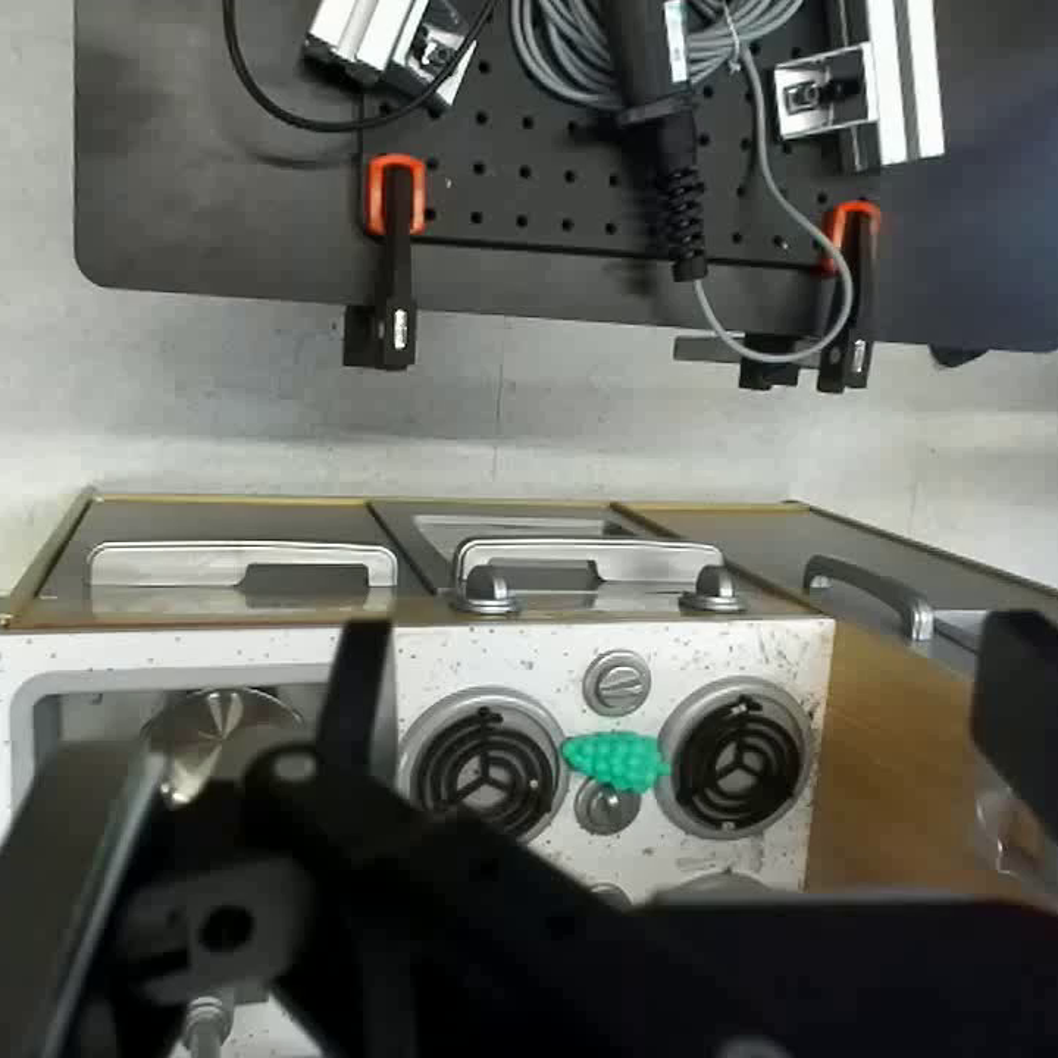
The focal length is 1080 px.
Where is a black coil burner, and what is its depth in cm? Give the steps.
Position in the image: (487, 769)
Edge pixels: (422, 748), (554, 788)
Size in pixels = sqrt((554 - 422)^2 + (788 - 748)^2) = 138 px
Physical size ≈ 10.6 cm
Depth = focal length * physical size / size in pixels = 1080 * 10.6 / 138 = 83.0 cm
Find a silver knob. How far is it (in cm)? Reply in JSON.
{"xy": [617, 681], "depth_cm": 80.4}
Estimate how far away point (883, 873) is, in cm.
77.6
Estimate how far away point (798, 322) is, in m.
0.635
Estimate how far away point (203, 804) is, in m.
0.116
